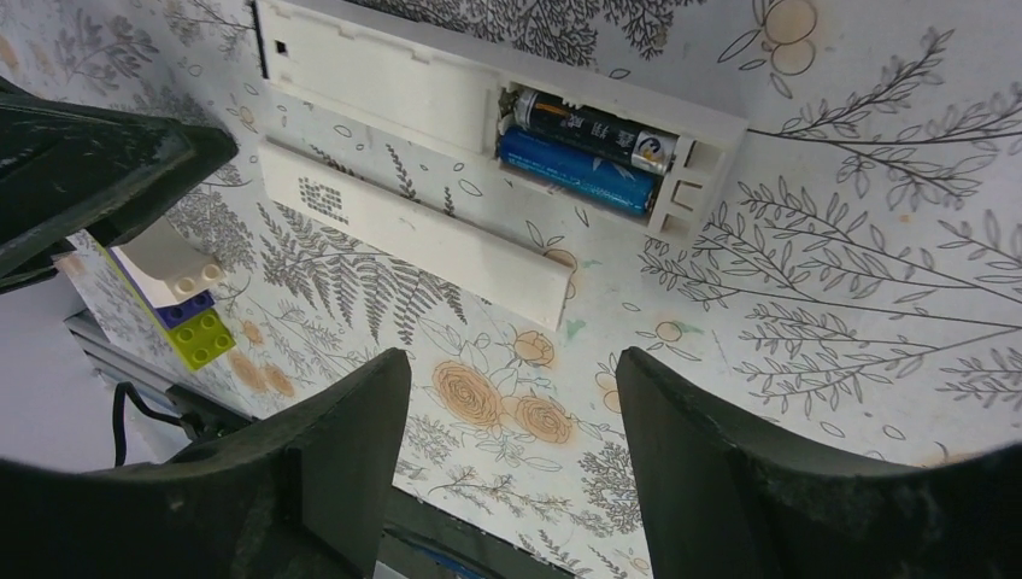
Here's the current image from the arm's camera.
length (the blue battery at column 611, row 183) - 4.3 cm
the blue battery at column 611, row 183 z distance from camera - 13.1 cm
